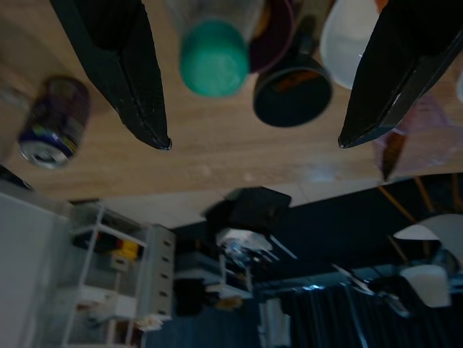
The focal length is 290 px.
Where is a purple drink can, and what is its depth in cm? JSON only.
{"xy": [54, 119], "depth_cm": 36.9}
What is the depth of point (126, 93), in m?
0.074
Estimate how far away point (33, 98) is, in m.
0.436
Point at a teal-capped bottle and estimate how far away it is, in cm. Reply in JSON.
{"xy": [214, 58], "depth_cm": 12.4}
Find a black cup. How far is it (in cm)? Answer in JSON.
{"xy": [293, 90], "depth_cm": 37.4}
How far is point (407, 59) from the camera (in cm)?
6.9
